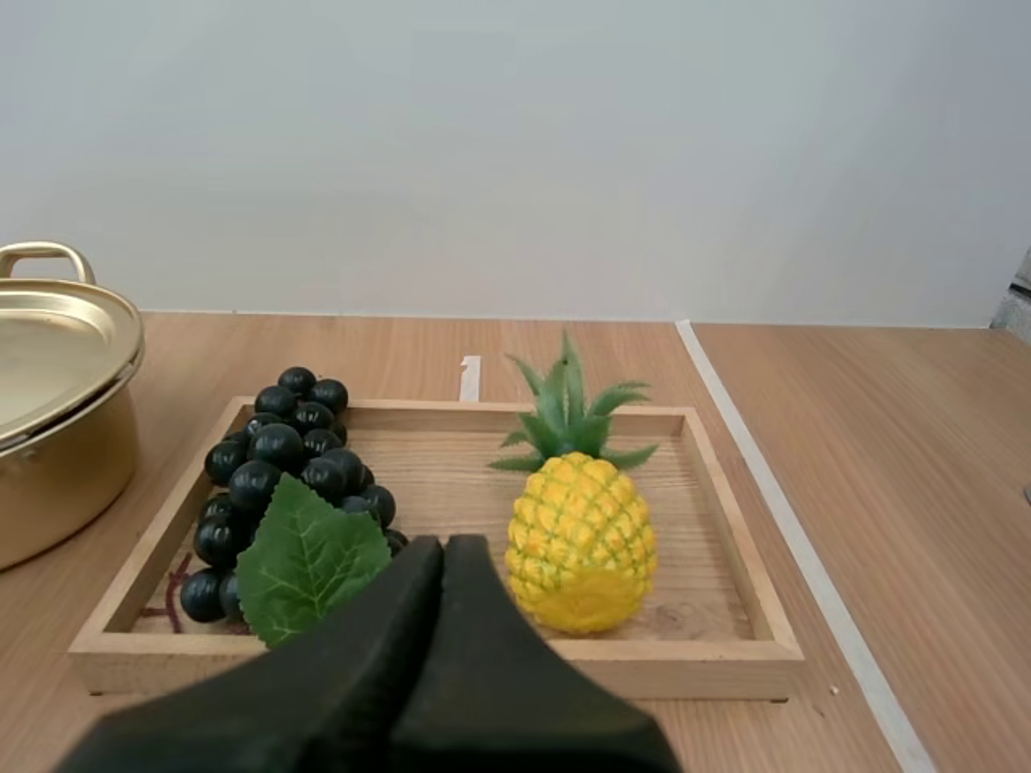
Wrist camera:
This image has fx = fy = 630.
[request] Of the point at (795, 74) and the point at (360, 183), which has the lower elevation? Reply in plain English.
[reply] The point at (360, 183) is lower.
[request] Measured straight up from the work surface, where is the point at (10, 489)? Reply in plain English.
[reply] It's 0.049 m up.
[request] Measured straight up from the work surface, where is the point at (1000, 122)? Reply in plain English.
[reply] Its height is 0.155 m.
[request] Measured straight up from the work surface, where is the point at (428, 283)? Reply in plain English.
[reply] Its height is 0.027 m.
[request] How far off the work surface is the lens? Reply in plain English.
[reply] It's 0.225 m up.
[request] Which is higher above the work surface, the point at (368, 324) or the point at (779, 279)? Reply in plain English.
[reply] It's the point at (779, 279).
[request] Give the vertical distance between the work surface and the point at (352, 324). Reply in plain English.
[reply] Its height is 0.000 m.
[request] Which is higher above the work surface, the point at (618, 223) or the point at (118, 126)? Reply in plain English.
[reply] It's the point at (118, 126).
